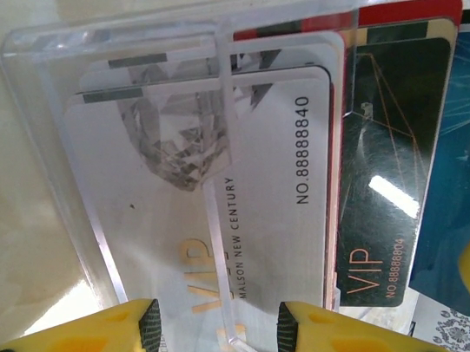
Prompt: gripper to the white card at (274,181): go left or go right? Use a full sentence.
Response: Measured against the claw, the white card at (274,181) lies right.

Prompt: how much further does the gripper need to advance to be level with the red card at (405,9)
Use a full sentence.
Response: Projected onto the approach axis, the distance from the fingertips to the red card at (405,9) comes to 1.7 cm.

Prompt: Is the black card at (392,181) located on the left relative to the gripper in this image?
Response: No

Prompt: Is the blue card at (466,154) inside 20 cm of the manipulator's finger tips?
Response: Yes

Prompt: Which one, up or down in the camera frame, makes the tool point straight at the black card at (392,181)? Use a full sentence.
Response: Going by the hand-eye camera, the hand must shift toward the black card at (392,181) up.

Prompt: how far is the red card at (405,9) off the gripper centerline, left or right? Use a full sentence.
Response: The lateral shift required before the jaws line up with the red card at (405,9) is 4.2 cm right.

Prompt: Checking: how far is the white card at (274,181) from my camera right now? Use a full sentence.
Response: The white card at (274,181) appears at a camera distance of 7.7 cm.

Prompt: Along the direction of approach, how far does the black card at (392,181) lie ahead of the tips? Use a full sentence.
Response: The approach depth from the fingertips to the black card at (392,181) is about 1.6 cm.

